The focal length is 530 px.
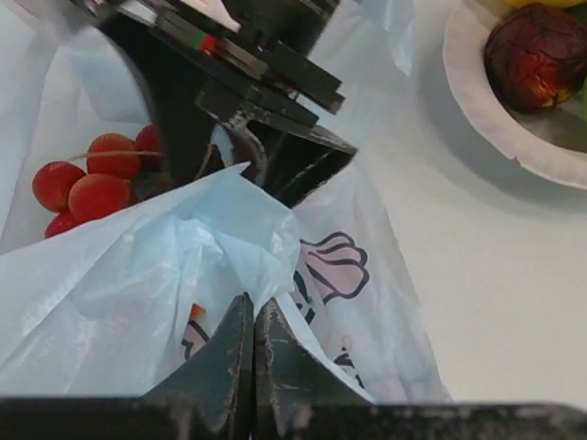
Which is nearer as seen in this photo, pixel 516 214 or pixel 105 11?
pixel 105 11

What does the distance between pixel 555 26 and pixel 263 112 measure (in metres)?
0.263

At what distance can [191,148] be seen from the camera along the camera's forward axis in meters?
0.234

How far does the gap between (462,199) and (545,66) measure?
10.2 centimetres

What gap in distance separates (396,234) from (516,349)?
109mm

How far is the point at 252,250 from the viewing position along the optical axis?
6.35 inches

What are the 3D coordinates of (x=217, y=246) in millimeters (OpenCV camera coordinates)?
(-25, 9, 169)

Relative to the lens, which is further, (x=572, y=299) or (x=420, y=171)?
(x=420, y=171)

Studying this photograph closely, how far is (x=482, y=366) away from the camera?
34.4 cm

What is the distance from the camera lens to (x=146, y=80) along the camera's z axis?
0.217 meters

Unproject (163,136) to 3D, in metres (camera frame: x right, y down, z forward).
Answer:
(-0.057, -0.036, 0.229)

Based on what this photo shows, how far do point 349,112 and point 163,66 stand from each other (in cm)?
22.4

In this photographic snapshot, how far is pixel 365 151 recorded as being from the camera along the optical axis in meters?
0.414

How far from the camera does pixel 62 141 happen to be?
427 mm

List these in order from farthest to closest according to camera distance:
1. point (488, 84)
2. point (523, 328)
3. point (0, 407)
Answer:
point (488, 84) → point (523, 328) → point (0, 407)

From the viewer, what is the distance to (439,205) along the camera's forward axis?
392 mm

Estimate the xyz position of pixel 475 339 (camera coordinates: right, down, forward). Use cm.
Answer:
(12.0, 8.0, 35.1)

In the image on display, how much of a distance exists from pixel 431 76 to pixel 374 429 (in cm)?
43.8

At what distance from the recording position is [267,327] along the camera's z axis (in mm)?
117

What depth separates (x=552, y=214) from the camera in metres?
0.384

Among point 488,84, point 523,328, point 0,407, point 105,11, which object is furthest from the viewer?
point 488,84

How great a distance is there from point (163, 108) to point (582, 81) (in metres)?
0.296
